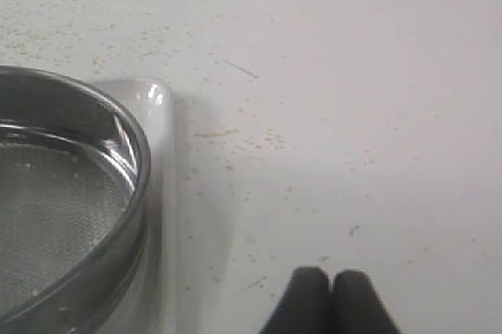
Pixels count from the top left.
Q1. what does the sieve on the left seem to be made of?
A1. it seems to be made of shiny metal.

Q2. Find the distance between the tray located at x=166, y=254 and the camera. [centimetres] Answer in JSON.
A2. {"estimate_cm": 34.0}

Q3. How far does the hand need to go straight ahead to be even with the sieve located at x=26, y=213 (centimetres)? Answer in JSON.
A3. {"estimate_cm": 22.5}

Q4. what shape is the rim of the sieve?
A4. round

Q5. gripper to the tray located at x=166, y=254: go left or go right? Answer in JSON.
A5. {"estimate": "left"}

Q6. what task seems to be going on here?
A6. maybe sifting or cleaning up crumbs

